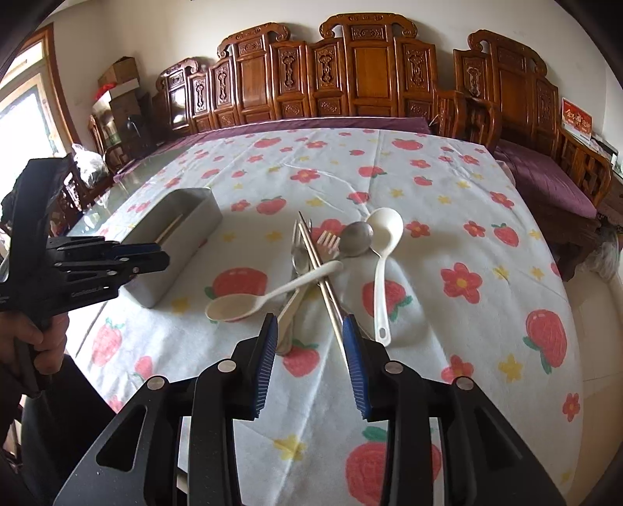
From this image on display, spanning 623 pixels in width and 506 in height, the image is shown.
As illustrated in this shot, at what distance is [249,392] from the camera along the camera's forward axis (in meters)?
0.064

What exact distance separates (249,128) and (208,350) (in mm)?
1335

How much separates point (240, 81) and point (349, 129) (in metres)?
1.083

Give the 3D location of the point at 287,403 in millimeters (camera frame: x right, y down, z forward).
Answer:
(-20, 122, 182)

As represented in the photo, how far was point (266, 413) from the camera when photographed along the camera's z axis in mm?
177

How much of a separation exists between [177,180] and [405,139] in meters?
0.620

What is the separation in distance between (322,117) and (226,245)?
1.093m

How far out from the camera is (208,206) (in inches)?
13.43

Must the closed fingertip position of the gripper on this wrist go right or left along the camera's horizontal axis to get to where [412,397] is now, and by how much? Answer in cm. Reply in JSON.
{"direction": "right", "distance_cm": 3.0}

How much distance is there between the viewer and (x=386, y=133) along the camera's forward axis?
1.866 ft

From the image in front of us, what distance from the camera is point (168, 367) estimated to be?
213 mm

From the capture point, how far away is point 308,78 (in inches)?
41.09

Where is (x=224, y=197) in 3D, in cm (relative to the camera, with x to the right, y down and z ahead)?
(-16.5, -12.6, 43.2)

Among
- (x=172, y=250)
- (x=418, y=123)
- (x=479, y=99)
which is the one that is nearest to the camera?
(x=172, y=250)

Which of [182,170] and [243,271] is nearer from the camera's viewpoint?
[243,271]

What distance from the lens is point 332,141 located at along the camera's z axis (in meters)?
0.560

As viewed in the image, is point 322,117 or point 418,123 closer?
point 418,123

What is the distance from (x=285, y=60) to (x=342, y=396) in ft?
5.015

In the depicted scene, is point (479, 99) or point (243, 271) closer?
point (243, 271)

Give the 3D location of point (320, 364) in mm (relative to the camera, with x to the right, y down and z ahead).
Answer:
(9, 93, 204)

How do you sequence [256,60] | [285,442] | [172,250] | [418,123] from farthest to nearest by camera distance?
[256,60] → [418,123] → [172,250] → [285,442]

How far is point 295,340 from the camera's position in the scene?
8.83 inches

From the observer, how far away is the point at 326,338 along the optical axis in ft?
0.726

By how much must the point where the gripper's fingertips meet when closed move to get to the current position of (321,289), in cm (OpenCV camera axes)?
(1.1, -0.9, 11.7)

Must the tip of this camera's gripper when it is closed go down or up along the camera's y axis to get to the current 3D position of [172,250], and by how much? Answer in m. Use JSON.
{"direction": "up", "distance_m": 0.053}

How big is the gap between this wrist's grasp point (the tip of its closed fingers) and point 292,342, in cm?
10.3

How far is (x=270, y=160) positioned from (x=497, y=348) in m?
0.554
